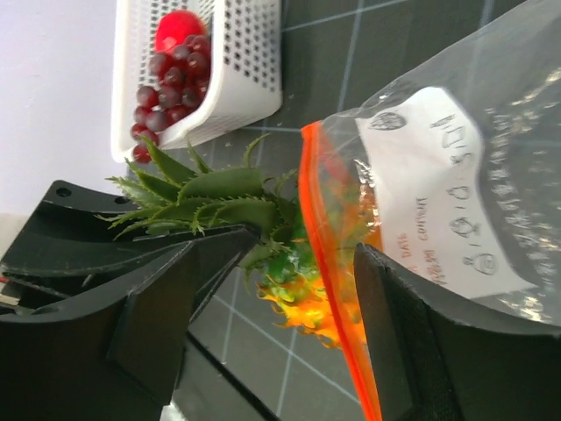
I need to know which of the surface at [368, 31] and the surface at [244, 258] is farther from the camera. The surface at [368, 31]
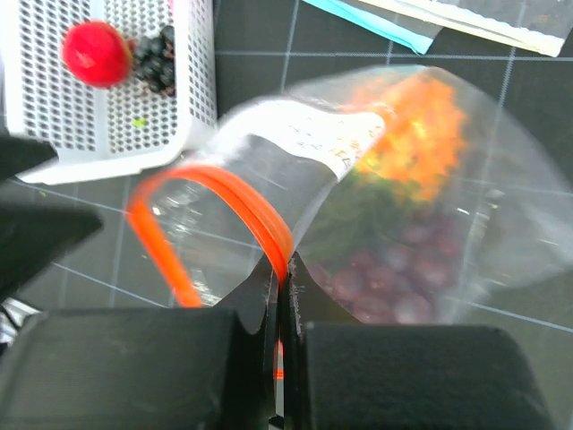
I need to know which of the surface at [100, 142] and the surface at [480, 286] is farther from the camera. The surface at [100, 142]
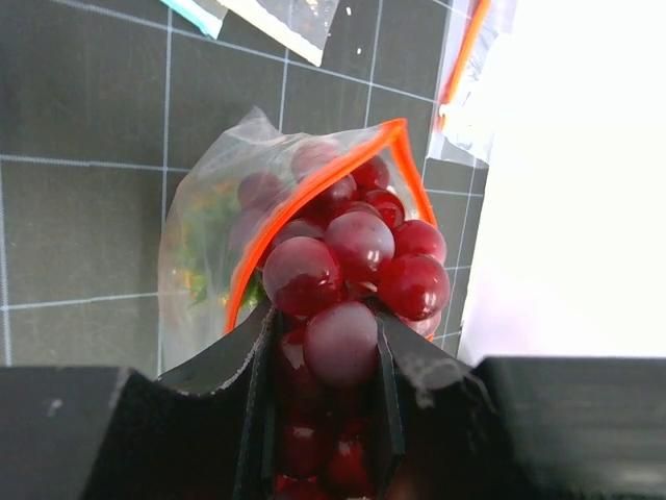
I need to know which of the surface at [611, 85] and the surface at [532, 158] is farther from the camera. The surface at [532, 158]
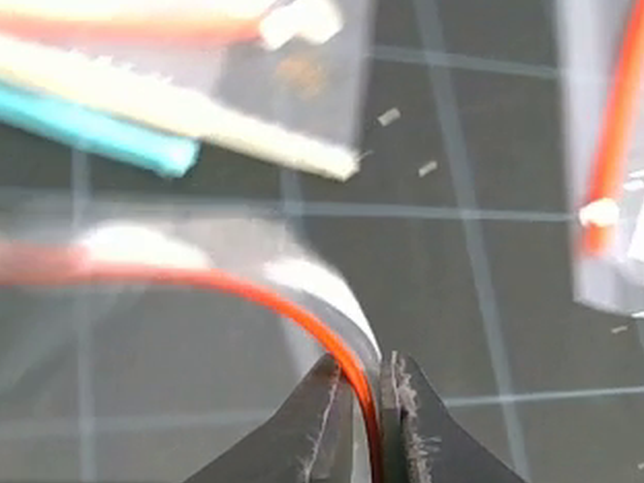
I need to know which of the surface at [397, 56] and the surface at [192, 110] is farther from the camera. The surface at [397, 56]
